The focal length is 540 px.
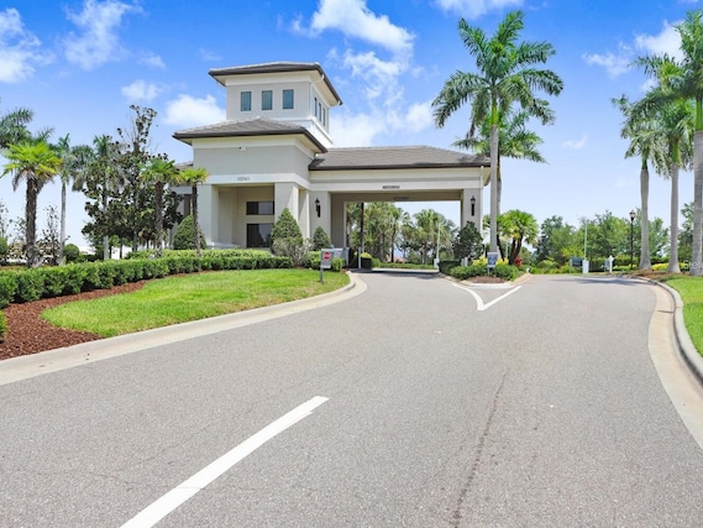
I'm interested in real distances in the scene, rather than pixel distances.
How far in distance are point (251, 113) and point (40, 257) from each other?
18.0m

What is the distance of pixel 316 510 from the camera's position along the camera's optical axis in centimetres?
341

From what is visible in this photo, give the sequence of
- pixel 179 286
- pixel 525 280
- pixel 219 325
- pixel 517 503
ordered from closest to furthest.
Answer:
pixel 517 503, pixel 219 325, pixel 179 286, pixel 525 280

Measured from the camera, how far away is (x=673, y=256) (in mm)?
29871

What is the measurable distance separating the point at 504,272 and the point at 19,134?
127ft

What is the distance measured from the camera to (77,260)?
38359mm

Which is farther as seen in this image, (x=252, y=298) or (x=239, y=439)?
(x=252, y=298)

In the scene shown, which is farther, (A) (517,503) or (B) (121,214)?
(B) (121,214)

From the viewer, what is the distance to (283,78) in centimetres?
3795

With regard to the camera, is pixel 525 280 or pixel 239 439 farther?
pixel 525 280

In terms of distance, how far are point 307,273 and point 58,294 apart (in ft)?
32.9

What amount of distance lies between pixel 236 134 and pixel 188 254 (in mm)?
9237

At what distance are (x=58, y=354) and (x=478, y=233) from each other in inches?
1040

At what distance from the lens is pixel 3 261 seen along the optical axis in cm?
3837

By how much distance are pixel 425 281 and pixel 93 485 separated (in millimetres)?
21147

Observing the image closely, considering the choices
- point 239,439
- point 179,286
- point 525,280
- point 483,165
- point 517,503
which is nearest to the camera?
point 517,503

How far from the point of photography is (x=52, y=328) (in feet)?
30.1

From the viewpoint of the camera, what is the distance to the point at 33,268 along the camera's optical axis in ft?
42.9

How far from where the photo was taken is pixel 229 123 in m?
37.1

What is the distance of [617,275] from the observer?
33605 millimetres

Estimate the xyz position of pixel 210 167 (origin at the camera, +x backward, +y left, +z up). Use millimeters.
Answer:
(-33897, 8948, 6125)

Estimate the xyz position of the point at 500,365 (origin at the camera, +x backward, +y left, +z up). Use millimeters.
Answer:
(-7606, -2097, -1421)

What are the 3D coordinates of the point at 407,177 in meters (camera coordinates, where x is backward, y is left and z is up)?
(-34.76, -3.58, 5.58)
